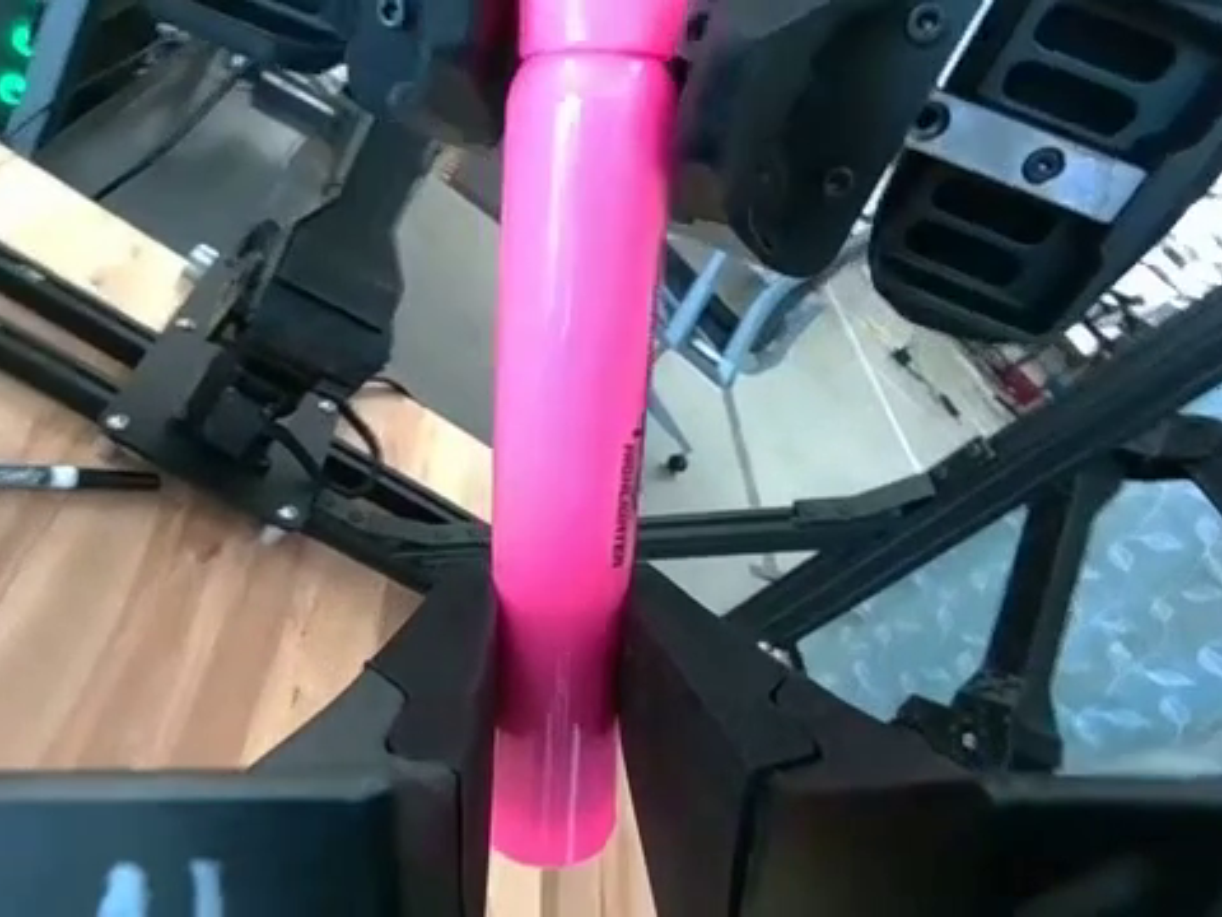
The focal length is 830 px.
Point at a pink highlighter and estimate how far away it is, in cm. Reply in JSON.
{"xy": [594, 90], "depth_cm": 8.6}
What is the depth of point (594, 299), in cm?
9.1
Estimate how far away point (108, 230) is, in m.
0.572
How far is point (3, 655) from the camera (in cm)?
36.9
